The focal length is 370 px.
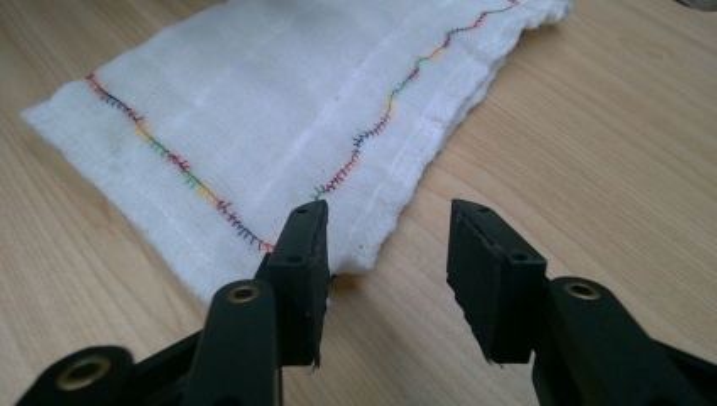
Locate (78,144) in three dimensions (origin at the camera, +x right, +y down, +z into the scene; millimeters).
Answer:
(-116, -24, 151)

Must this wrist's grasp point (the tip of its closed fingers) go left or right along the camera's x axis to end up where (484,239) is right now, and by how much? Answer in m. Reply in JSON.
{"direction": "right", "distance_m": 0.018}

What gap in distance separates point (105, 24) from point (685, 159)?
0.311 m

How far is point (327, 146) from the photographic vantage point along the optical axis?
16.0 centimetres

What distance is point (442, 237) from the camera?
15.2cm

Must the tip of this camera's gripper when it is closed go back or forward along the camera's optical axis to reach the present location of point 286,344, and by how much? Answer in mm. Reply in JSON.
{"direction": "back", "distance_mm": 41}

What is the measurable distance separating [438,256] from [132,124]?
0.464ft

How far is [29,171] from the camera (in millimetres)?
147

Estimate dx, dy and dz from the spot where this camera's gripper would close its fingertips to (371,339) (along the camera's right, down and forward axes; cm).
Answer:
(-0.4, 4.2, 1.8)

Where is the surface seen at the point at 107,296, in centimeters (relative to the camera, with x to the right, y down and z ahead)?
(-8.7, 3.3, 12.7)

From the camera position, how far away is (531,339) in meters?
0.071

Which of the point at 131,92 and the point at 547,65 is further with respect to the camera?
the point at 547,65

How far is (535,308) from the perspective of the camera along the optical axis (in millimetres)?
70

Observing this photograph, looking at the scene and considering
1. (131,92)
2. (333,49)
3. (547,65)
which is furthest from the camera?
(547,65)

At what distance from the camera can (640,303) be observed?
0.147 meters

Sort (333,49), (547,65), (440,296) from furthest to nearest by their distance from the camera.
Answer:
(547,65)
(333,49)
(440,296)

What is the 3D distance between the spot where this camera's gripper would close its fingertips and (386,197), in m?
0.039

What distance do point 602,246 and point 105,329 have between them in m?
0.195

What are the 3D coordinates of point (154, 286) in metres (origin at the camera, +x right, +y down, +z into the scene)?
(-0.073, 0.030, 0.131)

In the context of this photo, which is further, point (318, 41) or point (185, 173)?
point (318, 41)

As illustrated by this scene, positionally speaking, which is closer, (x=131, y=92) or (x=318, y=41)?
(x=131, y=92)

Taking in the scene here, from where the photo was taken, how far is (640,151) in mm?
188

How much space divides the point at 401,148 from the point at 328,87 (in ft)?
0.154

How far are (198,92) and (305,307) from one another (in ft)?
0.447

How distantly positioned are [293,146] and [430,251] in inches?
2.87

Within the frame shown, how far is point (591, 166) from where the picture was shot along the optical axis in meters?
0.179

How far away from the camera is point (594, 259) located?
15.4 centimetres
